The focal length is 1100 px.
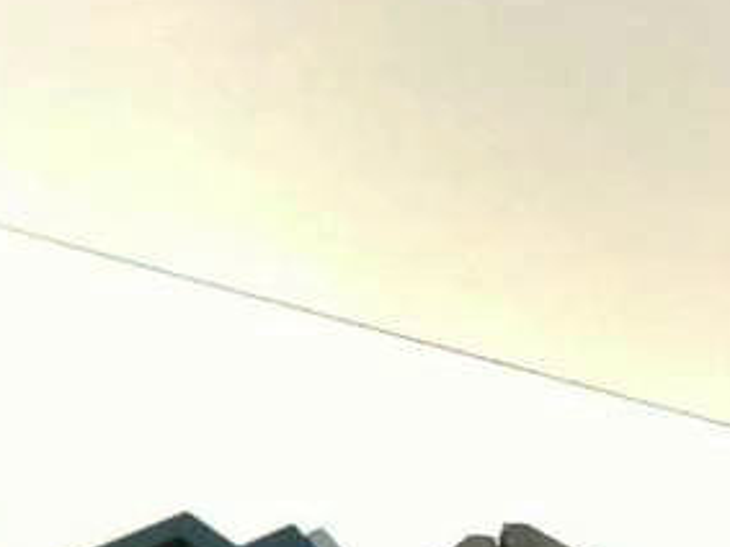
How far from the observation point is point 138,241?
90.9 centimetres

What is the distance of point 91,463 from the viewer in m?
0.712

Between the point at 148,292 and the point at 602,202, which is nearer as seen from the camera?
the point at 602,202

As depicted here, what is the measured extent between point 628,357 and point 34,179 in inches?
19.80

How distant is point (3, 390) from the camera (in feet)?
2.558

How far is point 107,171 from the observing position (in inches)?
34.95

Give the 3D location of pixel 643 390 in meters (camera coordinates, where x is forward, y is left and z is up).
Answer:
(0.761, -0.197, -0.083)

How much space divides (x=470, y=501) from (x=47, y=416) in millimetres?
295

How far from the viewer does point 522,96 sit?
703 millimetres

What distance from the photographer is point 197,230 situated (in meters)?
0.875

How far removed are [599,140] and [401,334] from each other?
0.737 ft

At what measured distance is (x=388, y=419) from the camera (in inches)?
29.43

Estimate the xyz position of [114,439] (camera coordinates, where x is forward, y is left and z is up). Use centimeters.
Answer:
(73.2, 16.5, -11.2)

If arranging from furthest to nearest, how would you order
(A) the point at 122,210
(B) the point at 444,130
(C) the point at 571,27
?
(A) the point at 122,210 → (B) the point at 444,130 → (C) the point at 571,27

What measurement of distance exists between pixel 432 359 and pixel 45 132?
36.0 centimetres

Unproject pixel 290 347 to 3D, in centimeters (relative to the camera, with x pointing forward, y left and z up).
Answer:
(82.3, 5.5, -5.6)

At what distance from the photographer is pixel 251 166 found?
0.823 metres

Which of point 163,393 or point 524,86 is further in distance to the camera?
point 163,393

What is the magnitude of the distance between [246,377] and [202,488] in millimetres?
117

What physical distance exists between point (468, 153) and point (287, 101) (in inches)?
5.34

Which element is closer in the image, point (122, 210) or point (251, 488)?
point (251, 488)

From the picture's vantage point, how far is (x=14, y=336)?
833mm

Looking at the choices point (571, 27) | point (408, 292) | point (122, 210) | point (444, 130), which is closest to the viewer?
point (571, 27)
